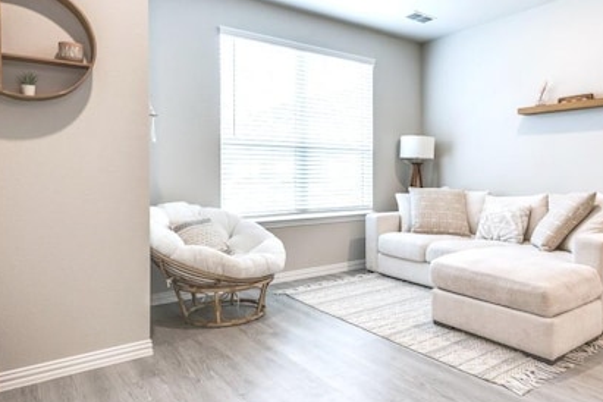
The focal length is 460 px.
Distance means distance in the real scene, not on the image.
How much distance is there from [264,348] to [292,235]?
68.7 inches

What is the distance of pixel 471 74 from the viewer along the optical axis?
4.81 m

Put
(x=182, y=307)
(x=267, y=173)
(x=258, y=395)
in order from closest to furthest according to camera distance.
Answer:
(x=258, y=395)
(x=182, y=307)
(x=267, y=173)

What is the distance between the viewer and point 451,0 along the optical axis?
406cm

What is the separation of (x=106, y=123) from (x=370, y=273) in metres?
2.94

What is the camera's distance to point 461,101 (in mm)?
4962

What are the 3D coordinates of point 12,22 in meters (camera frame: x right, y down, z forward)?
(-1.43, -0.90, 2.48)

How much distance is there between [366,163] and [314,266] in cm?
130

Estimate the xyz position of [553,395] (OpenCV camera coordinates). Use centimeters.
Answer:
(122, 94, 211)

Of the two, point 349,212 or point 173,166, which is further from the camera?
point 349,212

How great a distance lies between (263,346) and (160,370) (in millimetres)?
586

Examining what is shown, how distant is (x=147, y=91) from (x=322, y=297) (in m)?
2.13

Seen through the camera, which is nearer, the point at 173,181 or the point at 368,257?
the point at 173,181

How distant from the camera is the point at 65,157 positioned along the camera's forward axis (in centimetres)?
262

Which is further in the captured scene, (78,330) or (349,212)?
(349,212)

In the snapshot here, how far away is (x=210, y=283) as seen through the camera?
3.18 metres

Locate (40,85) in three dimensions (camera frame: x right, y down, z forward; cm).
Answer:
(-133, -61, 256)

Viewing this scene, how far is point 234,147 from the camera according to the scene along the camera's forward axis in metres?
4.27

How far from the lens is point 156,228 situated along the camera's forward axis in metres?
3.27

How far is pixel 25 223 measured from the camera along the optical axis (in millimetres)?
2545

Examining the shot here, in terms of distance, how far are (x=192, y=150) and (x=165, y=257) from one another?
1.21 metres

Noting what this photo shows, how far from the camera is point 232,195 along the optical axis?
4.28 metres

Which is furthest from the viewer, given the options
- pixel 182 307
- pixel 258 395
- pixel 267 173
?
pixel 267 173
